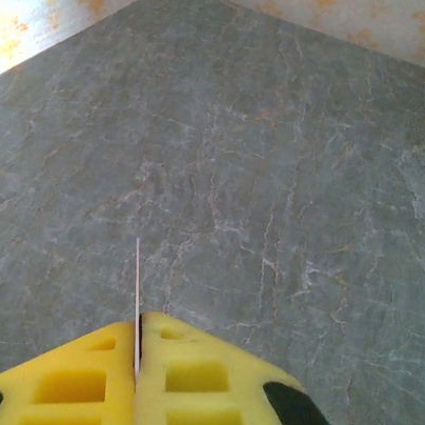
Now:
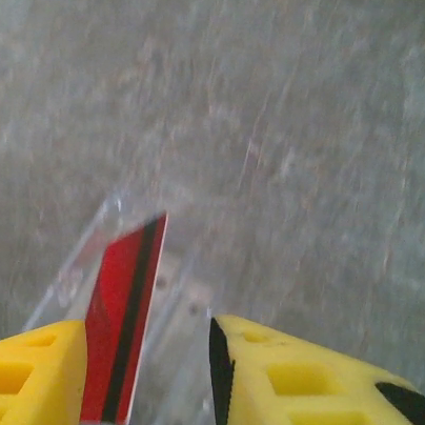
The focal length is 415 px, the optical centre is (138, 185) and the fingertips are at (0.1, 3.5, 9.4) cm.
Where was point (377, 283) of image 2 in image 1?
out of view
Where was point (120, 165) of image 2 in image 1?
[126, 291]
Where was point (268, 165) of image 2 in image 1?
[288, 278]
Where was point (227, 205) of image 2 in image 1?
[251, 327]
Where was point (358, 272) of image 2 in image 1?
[420, 401]
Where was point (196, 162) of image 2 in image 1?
[209, 281]
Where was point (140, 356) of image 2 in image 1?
out of view
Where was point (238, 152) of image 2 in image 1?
[252, 266]
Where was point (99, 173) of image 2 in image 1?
[104, 301]
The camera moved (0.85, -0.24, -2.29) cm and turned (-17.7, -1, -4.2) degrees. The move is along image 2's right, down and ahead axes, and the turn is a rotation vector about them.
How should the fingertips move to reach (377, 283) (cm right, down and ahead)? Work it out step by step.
In image 1: out of view, so can't triangulate
Estimated depth ≈ 29.0 cm
Right of the camera ≈ 16.8 cm
Down from the camera ≈ 7.0 cm
Offset = (right, down, depth) − fingertips = (16.8, 7.0, 29.0) − (0.1, 3.5, 9.4) = (16.7, 3.5, 19.6) cm
Would closing now pinch that exact spot? no
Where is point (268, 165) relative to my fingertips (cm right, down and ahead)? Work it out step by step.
In image 1: (288, 278)
Lens distortion: small
Without the rotation = (288, 278) rotated by (17.7, 1, 4.2) degrees = (290, 159)
Parallax in x = 290 − 268 = 22 px
Pixels from centre = 290 − 138 = 152 px
Depth = (focal length × move right − pixels from centre × move ahead) ÷ parallax = (415 × 0.85 − 152 × (-2.29)) ÷ 22 = (352.75 − (-348.08)) ÷ 22 = 700.83 ÷ 22 = 31.9 cm
Right of the camera = (x − centre x) × depth ÷ focal length = (268 − 138) × 31.9 ÷ 415 = 10.0 cm
Down from the camera = (y − centre y) × depth ÷ focal length = (165 − 185) × 31.9 ÷ 415 = -1.5 cm
Offset = (right, down, depth) − fingertips = (10.0, -1.5, 31.9) − (0.1, 3.5, 9.4) = (9.9, -5.0, 22.5) cm
Would closing now pinch that exact spot? no
